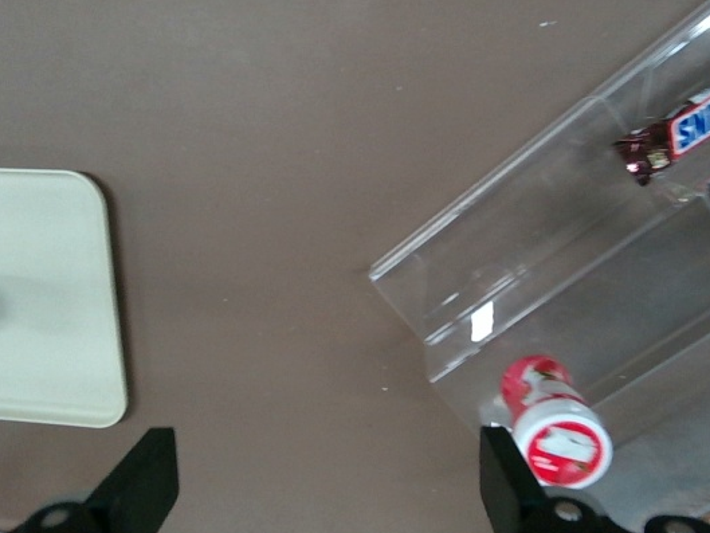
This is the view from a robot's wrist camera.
camera distance the point at column 520, row 3 minus the red gum bottle at column 554, row 423:
3.5 in
measured depth of the tray at column 48, row 334:
20.8 in
the red gum bottle at column 554, row 423 to the tray at column 48, row 334 dist:
19.1 in
the point at column 589, row 67 ↔ the point at column 322, row 518 distance:
19.9 in
camera-to-point at column 467, row 234 distance:
17.7 in
the point at column 322, row 518 distance from viewpoint:
21.9 in
depth at the point at column 299, row 157:
17.7 in
the point at column 577, row 263 camera distance:
17.5 in
